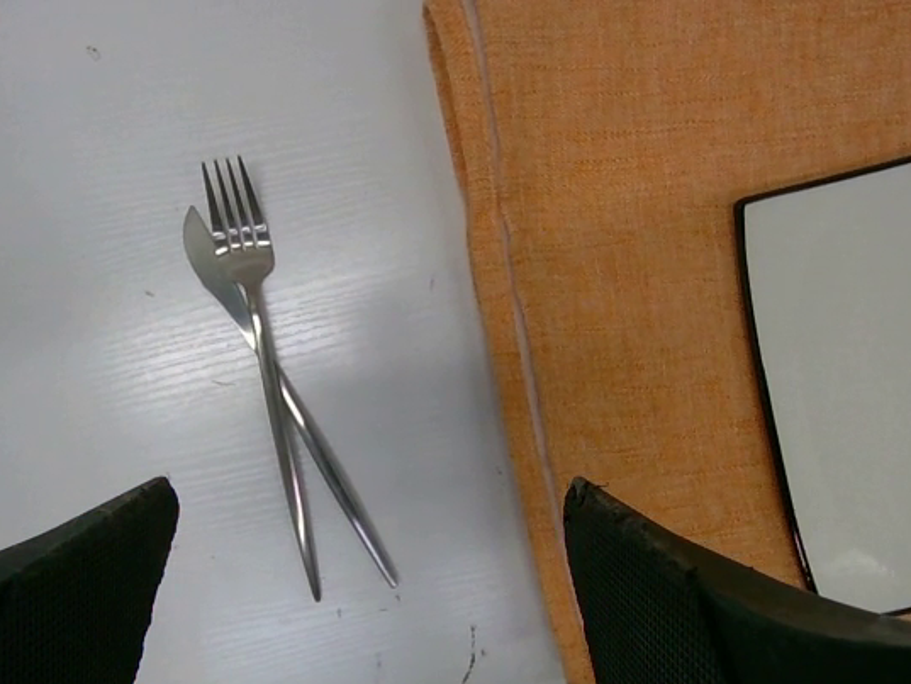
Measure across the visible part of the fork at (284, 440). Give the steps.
Actual size ≈ 22.4 cm
Edges: (225, 161), (319, 600)
Apparent size = √((319 − 225)² + (600 − 161)²) = 449 px
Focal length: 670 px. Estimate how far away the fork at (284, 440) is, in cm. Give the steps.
Distance = focal length × actual size / apparent size = 670 × 22.4 / 449 = 33.4 cm
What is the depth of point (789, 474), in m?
0.33
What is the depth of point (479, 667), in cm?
35.8
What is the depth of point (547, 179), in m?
0.31
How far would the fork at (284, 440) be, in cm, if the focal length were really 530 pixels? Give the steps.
Distance = focal length × actual size / apparent size = 530 × 22.4 / 449 = 26.4 cm
